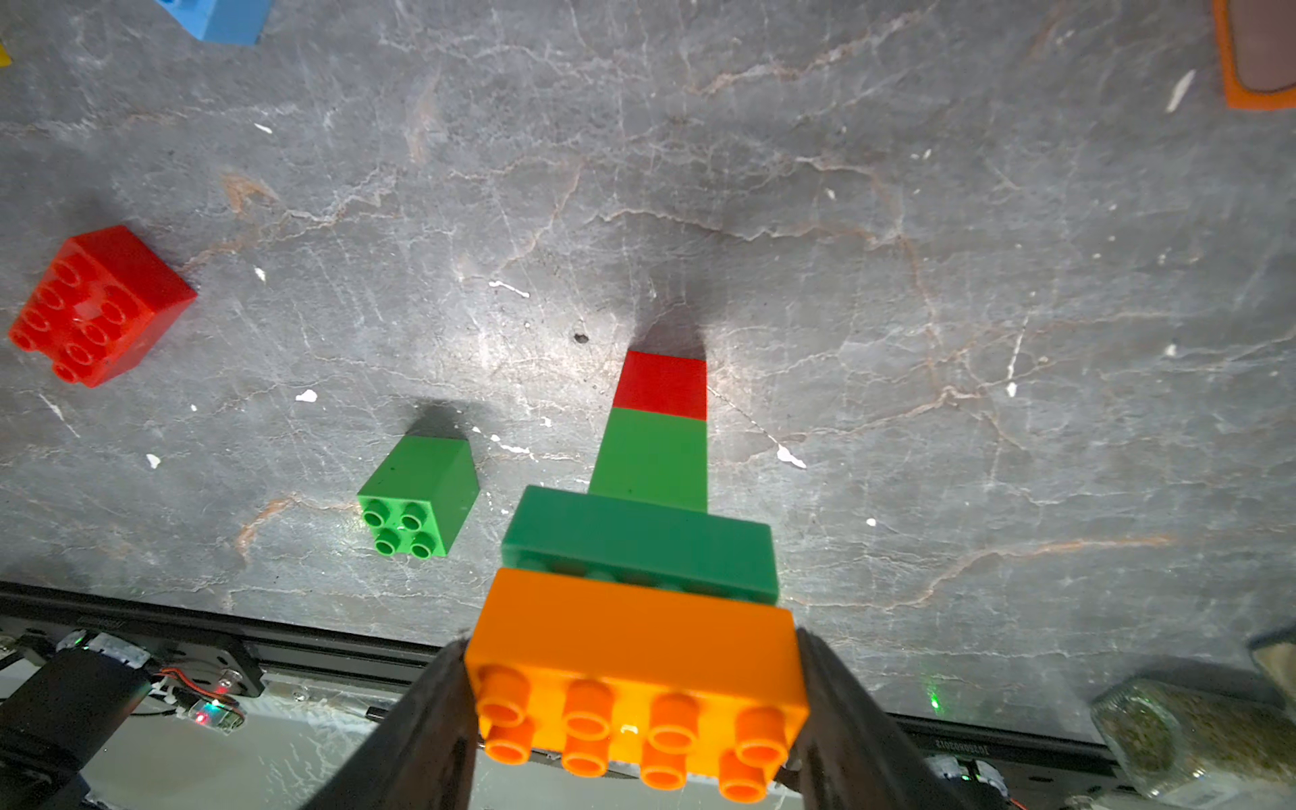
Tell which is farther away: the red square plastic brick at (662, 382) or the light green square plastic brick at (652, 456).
red square plastic brick

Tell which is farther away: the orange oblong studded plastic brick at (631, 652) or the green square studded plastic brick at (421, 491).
green square studded plastic brick

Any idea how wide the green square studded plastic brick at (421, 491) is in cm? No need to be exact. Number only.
5

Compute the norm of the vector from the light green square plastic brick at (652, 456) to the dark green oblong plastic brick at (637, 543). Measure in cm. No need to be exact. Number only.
3

